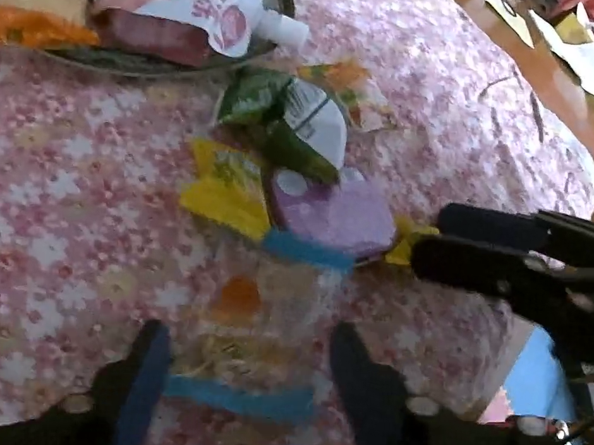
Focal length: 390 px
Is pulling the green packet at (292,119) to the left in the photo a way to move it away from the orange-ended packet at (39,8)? no
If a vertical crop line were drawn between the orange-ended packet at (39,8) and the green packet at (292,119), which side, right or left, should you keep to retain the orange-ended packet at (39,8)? left
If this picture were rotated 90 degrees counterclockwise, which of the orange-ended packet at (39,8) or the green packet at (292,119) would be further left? the orange-ended packet
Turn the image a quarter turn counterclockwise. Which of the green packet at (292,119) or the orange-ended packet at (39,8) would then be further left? the orange-ended packet
